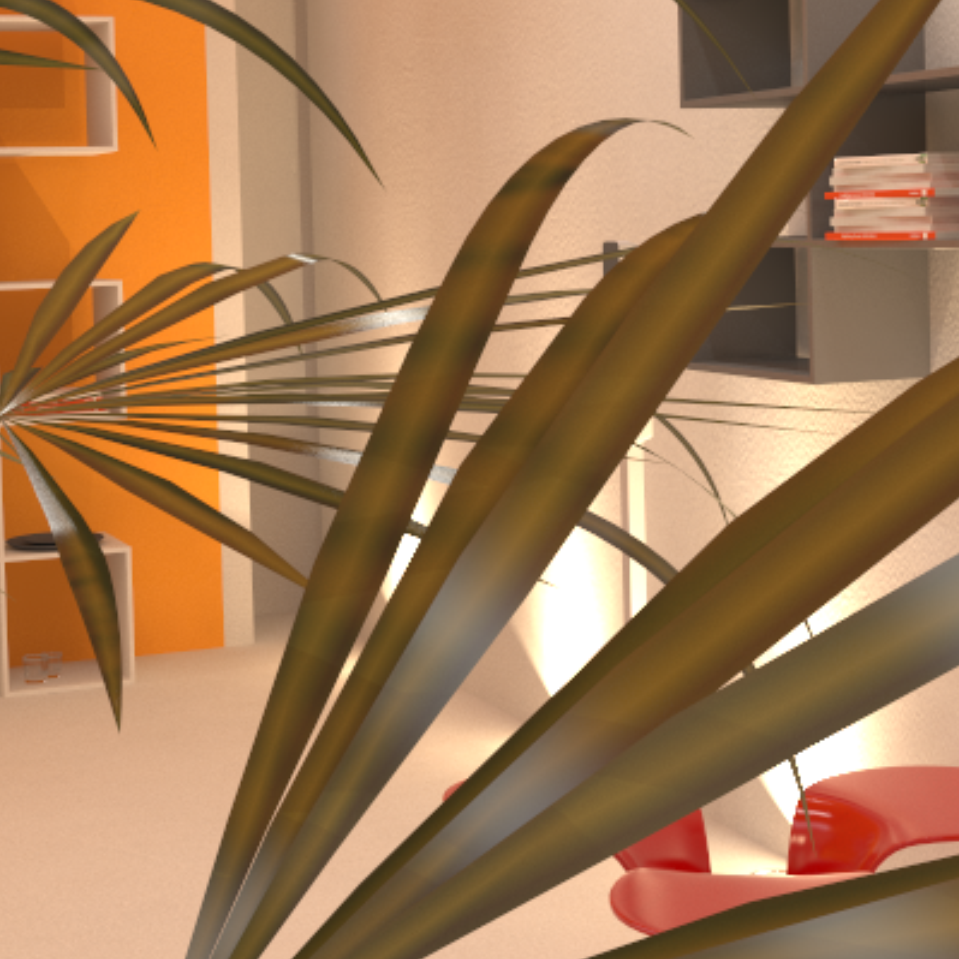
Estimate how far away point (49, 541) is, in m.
6.45
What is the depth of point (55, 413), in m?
6.40
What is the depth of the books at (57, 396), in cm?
639.5
